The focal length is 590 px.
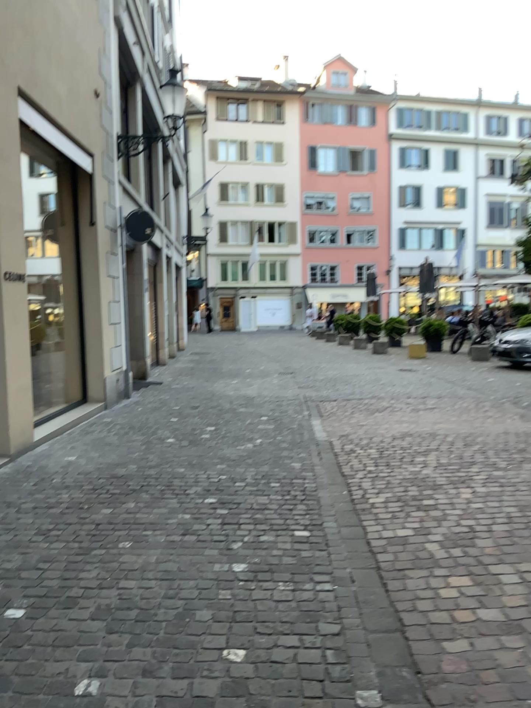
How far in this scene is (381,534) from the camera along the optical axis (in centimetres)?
346

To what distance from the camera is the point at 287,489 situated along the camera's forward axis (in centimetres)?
440

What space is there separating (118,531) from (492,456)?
302 centimetres

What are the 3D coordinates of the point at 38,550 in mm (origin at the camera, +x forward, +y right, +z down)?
(3254, -1248, 1129)

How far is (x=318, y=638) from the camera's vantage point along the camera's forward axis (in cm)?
238

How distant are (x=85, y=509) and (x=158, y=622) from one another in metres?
1.59

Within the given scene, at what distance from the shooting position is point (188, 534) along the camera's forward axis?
349cm

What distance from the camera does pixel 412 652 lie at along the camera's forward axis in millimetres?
2270

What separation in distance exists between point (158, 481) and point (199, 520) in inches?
34.7

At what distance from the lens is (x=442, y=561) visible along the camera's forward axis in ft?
9.94

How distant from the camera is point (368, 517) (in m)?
3.76

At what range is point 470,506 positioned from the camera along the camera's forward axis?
3.82 metres

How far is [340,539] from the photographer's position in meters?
3.42

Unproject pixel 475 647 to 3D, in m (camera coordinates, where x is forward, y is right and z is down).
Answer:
(2.28, 0.82, 1.17)

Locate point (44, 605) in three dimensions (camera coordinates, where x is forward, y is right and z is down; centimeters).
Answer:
(264, -99, 116)
